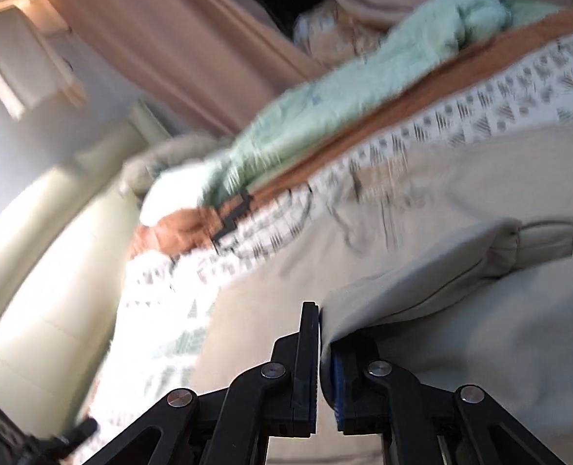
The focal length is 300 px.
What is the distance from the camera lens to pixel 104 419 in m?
0.524

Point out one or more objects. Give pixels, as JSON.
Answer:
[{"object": "cuff", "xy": [543, 241]}, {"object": "beige garment", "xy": [485, 328]}]

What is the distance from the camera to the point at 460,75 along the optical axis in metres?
0.508

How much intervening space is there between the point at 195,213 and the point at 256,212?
300 millimetres

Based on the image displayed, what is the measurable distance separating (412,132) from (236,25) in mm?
1121

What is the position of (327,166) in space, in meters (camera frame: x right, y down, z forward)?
(0.086, -0.140, 0.627)

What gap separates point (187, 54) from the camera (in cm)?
126.2

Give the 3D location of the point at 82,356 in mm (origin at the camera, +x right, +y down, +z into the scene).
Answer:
(-728, 423, 808)

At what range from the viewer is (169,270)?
0.839m

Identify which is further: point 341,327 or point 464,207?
point 464,207

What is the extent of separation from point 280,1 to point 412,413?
1.817 m

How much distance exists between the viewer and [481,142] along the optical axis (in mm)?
328

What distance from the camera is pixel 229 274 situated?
1.919 ft

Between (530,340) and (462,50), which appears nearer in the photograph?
(530,340)

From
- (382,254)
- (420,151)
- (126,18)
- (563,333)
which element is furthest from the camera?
(126,18)

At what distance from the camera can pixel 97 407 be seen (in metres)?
0.594

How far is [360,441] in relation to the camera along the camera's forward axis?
0.182 meters

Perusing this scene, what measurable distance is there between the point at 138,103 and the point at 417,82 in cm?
152.5
